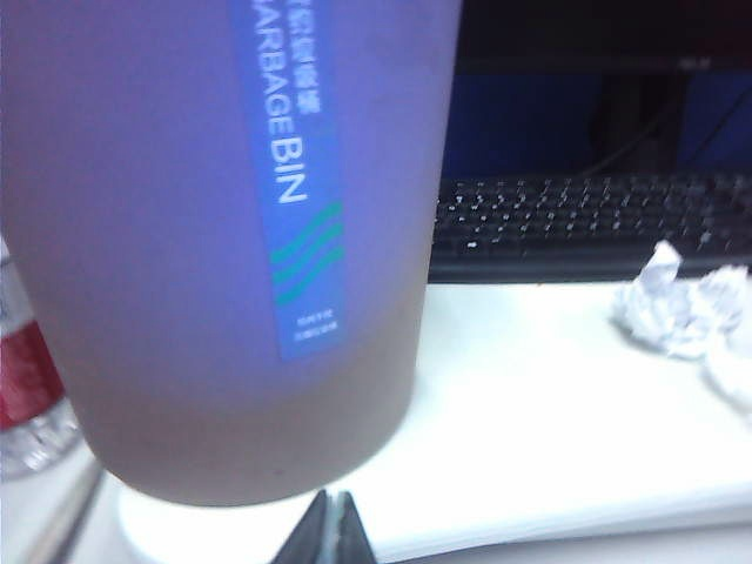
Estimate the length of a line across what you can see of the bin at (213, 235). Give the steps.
Real size ≈ 15.0 cm
Edge pixels: (12, 253), (429, 253)
Size in pixels = 429 − 12 = 417 px
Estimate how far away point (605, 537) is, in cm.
22.7
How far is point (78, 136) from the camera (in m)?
0.14
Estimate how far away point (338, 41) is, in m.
0.14
